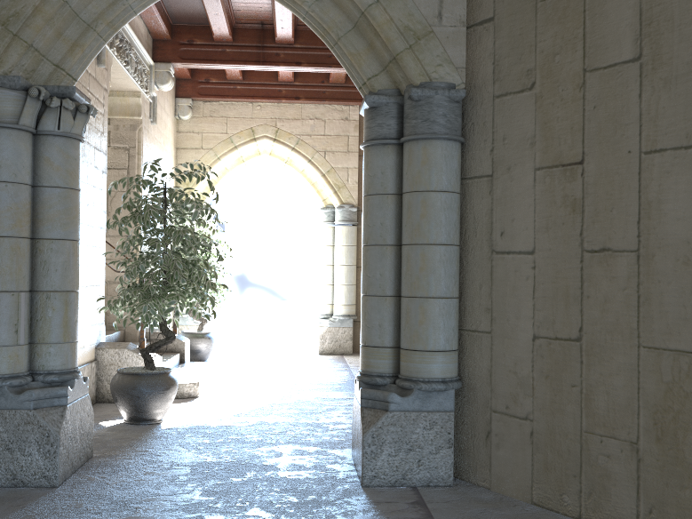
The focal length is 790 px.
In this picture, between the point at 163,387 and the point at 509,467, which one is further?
the point at 163,387

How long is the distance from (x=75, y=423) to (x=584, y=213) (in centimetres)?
239

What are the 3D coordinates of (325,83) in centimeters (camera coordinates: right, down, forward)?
(-24, -204, 914)

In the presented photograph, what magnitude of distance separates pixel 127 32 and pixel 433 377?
4336 millimetres

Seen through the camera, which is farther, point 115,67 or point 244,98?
point 244,98

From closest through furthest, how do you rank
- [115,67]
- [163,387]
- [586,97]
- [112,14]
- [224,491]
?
[586,97] < [224,491] < [112,14] < [163,387] < [115,67]

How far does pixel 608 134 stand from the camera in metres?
2.90

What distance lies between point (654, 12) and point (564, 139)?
55 cm

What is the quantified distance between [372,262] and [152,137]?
15.2 ft

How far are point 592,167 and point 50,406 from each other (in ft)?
8.01

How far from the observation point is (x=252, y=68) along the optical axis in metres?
7.73

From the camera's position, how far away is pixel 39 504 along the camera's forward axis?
3.06 metres

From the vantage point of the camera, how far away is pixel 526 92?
326 centimetres

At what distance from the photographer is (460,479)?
3538mm

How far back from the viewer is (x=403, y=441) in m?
3.40

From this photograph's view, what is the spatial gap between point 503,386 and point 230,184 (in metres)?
8.20

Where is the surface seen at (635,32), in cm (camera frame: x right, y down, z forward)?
(103, -81, 282)

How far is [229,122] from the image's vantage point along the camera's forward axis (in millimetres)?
9202

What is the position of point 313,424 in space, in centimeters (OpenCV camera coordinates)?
(-20, 101, 482)

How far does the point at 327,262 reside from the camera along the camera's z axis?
9.38 m

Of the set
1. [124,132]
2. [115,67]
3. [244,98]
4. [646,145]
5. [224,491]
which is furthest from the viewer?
[244,98]

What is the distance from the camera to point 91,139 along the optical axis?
535 centimetres

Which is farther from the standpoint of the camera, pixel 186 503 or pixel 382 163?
pixel 382 163
